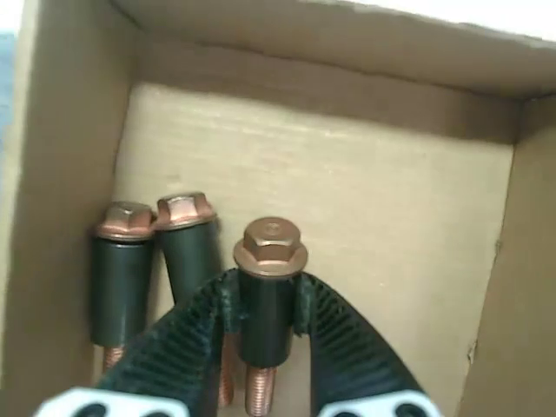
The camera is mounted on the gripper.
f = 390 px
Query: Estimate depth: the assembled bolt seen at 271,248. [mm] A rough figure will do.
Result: 108 millimetres.
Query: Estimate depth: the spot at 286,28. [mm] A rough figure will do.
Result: 113 millimetres.
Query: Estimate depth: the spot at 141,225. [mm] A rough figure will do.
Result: 128 millimetres.
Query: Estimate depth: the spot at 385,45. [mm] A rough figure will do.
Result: 115 millimetres.
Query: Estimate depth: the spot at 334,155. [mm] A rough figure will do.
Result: 148 millimetres.
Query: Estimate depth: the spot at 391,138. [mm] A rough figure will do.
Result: 149 millimetres.
